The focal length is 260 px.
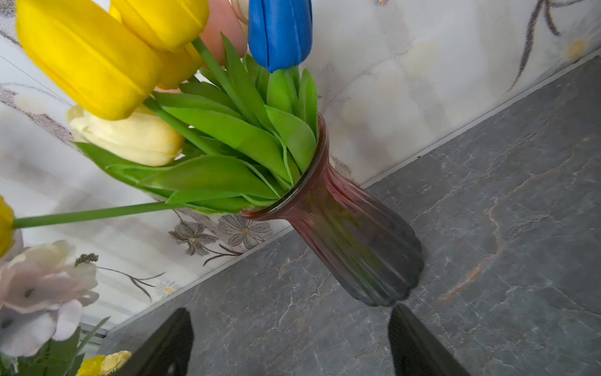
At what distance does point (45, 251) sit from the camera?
0.14 metres

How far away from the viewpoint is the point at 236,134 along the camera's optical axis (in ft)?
0.46

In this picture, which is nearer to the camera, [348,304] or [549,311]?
[549,311]

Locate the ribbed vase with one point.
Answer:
(347, 239)

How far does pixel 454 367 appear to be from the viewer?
0.07m

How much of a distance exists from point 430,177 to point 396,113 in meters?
0.10

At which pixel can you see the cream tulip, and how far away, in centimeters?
[134,136], 12.1 centimeters

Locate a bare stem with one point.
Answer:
[90,213]

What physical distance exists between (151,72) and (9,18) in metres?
0.33

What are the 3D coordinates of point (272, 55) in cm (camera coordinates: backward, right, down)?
(-12.7, -1.4, -6.2)

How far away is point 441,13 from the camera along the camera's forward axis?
31.4 centimetres

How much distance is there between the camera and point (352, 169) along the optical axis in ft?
1.44

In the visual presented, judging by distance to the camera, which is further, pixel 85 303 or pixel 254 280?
pixel 254 280

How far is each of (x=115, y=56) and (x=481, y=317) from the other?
338 millimetres

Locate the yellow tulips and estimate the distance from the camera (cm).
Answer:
(89, 49), 8.6 cm

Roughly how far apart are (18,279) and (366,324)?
0.32 meters

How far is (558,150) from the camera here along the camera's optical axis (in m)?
0.30

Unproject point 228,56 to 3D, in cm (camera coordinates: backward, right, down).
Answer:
(-14.0, -4.0, -6.8)

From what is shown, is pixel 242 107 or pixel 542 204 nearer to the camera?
pixel 242 107

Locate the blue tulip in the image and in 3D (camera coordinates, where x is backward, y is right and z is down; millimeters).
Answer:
(281, 15), at (-117, -9, -74)

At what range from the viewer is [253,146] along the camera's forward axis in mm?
151

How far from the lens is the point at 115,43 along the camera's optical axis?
0.09 m
